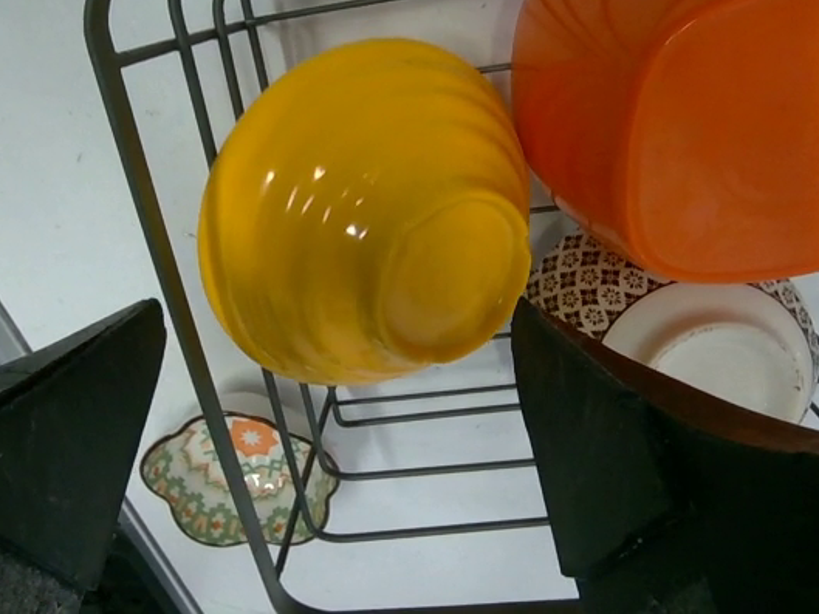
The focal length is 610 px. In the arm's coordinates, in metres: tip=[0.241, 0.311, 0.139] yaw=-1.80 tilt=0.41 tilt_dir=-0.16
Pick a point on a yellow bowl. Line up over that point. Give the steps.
Yellow bowl: pixel (366, 228)
Going straight down, the gripper lands at: (336, 293)
Gap right in the picture ≈ 0.008 m
Gap up in the picture ≈ 0.019 m
Picture right, in the arm's axes = (cos(yaw), sin(yaw)) = (cos(-1.80), sin(-1.80)) = (-0.227, -0.974)
Picture up, in the arm's axes = (-sin(yaw), cos(yaw)) = (0.974, -0.227)
Move = gap right × picture right + gap up × picture up = 0.008 × (-0.227, -0.974) + 0.019 × (0.974, -0.227) = (0.017, -0.012) m
Goal = tip + move = (0.241, 0.311) + (0.017, -0.012) = (0.258, 0.299) m
Length of the move = √(0.017² + (-0.012)²) = 0.021 m
Lined up before the move (within 0.02 m)? 0.021 ≥ 0.02, so no
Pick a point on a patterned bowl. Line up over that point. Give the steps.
Patterned bowl: pixel (180, 467)
Going straight down, the gripper lands at: (336, 293)
Gap right in the picture ≈ -0.095 m
Gap up in the picture ≈ -0.171 m
Picture right, in the arm's axes = (cos(yaw), sin(yaw)) = (cos(-1.80), sin(-1.80)) = (-0.227, -0.974)
Picture up, in the arm's axes = (-sin(yaw), cos(yaw)) = (0.974, -0.227)
Move = gap right × picture right + gap up × picture up = -0.095 × (-0.227, -0.974) + (-0.171) × (0.974, -0.227) = (-0.145, 0.131) m
Goal = tip + move = (0.241, 0.311) + (-0.145, 0.131) = (0.096, 0.442) m
Length of the move = √((-0.145)² + 0.131²) = 0.195 m
Lined up before the move (within 0.02 m)? 0.195 ≥ 0.02, so no
